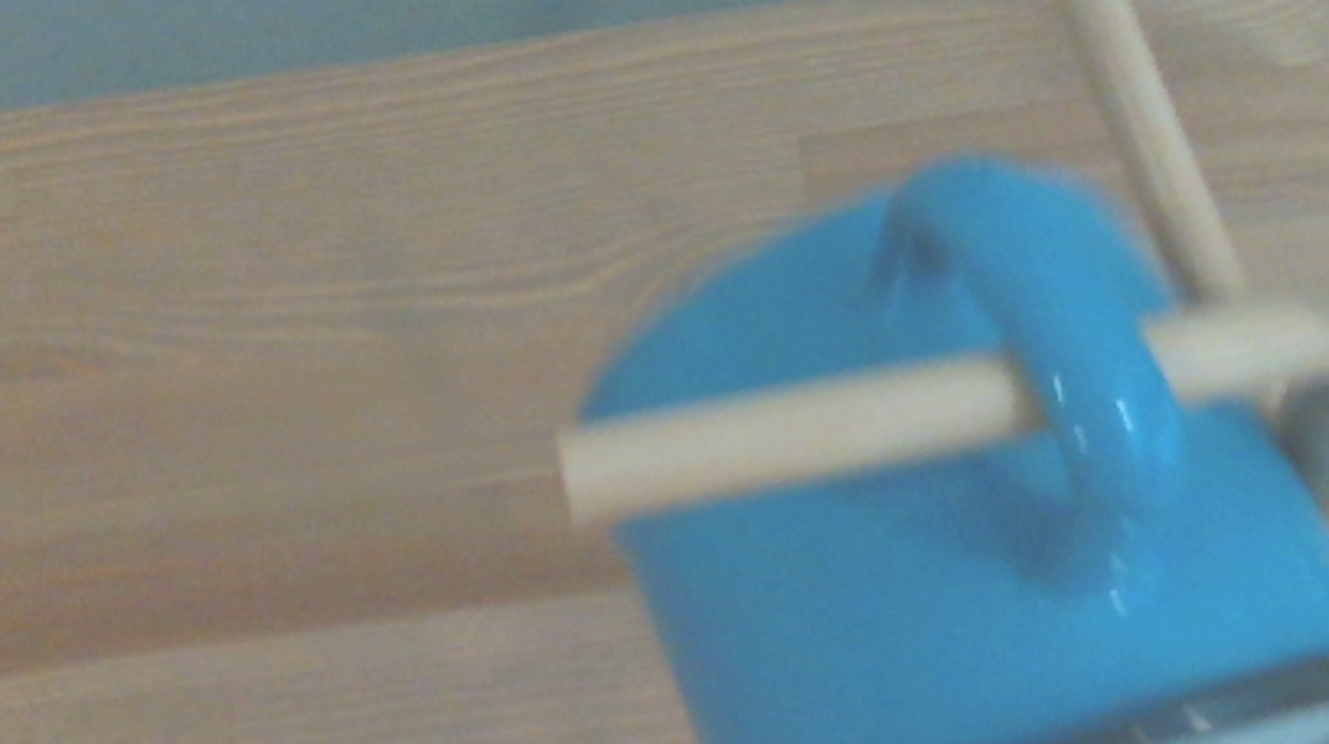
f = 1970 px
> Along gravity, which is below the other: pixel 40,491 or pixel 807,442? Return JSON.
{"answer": "pixel 40,491"}
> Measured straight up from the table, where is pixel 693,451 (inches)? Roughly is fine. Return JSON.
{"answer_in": 12}
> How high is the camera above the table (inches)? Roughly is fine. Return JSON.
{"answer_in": 20}
